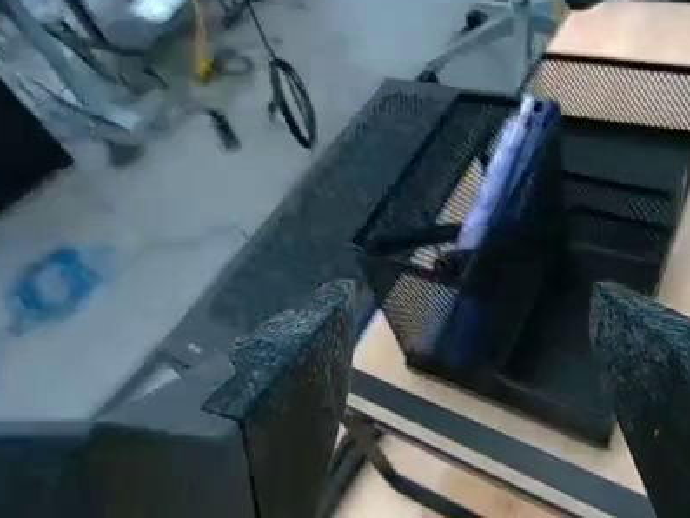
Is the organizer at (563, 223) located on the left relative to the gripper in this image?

no

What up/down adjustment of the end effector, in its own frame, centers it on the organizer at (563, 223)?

down 5.1 centimeters

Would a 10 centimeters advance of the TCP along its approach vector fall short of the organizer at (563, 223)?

yes

